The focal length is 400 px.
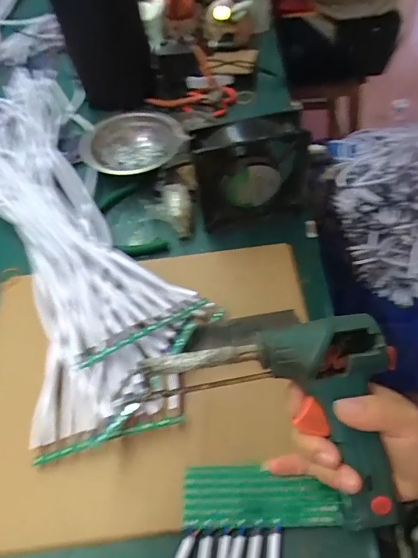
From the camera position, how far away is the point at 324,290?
42.3 cm

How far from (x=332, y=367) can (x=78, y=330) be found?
8.78 inches

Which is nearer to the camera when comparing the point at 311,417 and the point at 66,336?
the point at 311,417

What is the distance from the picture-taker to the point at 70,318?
383 mm

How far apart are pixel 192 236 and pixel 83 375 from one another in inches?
8.03

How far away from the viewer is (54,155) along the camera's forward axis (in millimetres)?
537

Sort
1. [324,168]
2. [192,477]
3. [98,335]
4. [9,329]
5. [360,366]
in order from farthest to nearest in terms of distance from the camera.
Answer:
[324,168] → [9,329] → [98,335] → [192,477] → [360,366]

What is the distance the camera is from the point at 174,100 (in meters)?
0.641

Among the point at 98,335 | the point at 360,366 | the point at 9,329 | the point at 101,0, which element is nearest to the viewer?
the point at 360,366

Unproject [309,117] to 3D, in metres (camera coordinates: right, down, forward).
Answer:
(0.397, -0.641, 1.577)

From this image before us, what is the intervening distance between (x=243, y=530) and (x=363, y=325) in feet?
0.573

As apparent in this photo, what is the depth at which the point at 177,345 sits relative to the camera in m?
0.358

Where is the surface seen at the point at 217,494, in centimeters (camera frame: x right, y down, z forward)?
(0.7, 16.6, 31.4)

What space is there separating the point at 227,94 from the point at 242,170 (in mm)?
293

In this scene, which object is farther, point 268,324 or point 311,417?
point 268,324

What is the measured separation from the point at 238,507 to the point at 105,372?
0.493ft

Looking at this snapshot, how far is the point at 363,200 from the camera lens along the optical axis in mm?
700

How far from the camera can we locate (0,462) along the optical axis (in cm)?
34.4

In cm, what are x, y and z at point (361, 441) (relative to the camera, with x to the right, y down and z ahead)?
(10.5, 11.2, 27.7)

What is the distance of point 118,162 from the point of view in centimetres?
57.2

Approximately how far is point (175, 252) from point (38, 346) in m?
0.179

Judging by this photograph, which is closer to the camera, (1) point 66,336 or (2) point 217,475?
(2) point 217,475

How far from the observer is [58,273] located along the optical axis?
413 mm
